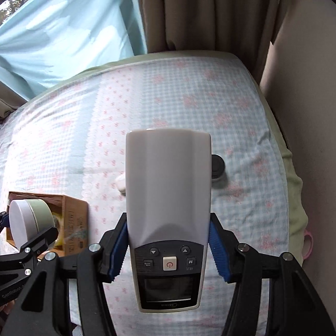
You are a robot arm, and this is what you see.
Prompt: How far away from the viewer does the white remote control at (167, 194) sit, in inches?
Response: 3.8

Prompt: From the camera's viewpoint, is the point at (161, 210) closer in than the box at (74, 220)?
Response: yes

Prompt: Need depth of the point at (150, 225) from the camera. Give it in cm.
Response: 9.5

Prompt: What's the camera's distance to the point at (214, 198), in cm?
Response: 34.8

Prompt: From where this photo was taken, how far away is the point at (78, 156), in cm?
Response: 43.1

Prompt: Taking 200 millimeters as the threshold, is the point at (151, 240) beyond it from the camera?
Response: no

